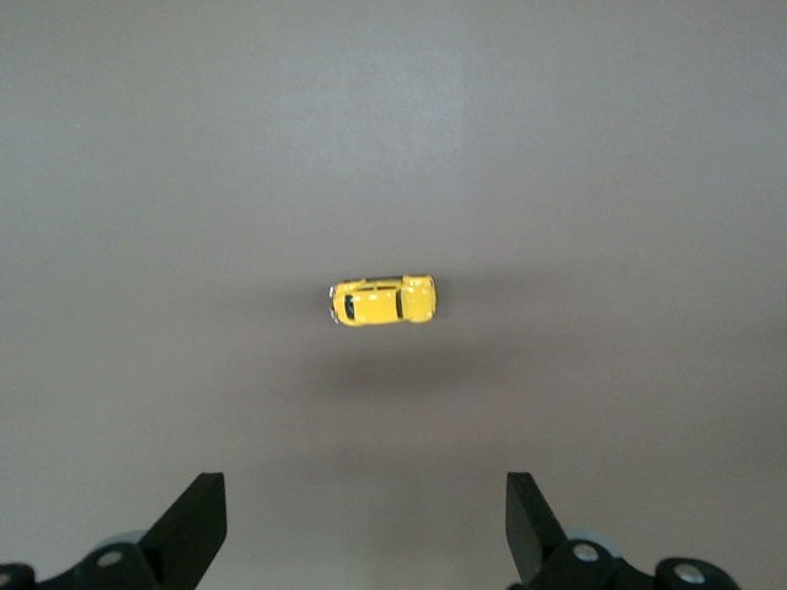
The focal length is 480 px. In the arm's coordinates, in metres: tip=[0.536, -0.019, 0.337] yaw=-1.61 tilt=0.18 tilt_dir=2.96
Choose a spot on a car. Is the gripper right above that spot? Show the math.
Car: pixel (383, 301)
Going straight down, the gripper lands at: (394, 273)
Offset right in the picture ≈ -0.011 m
Offset up in the picture ≈ -0.022 m
Picture right, in the arm's axes = (cos(yaw), sin(yaw)) = (cos(-1.61), sin(-1.61)) = (-0.039, -0.999)
Picture up, in the arm's axes = (-sin(yaw), cos(yaw)) = (0.999, -0.039)
Move = offset right × picture right + offset up × picture up = -0.011 × (-0.039, -0.999) + (-0.022) × (0.999, -0.039) = (-0.022, 0.012) m
Target = tip + move = (0.536, -0.019) + (-0.022, 0.012) = (0.514, -0.007) m
Length of the move = √((-0.022)² + 0.012²) = 0.025 m
Lined up (within 0.02 m)? 0.025 ≥ 0.02, so no
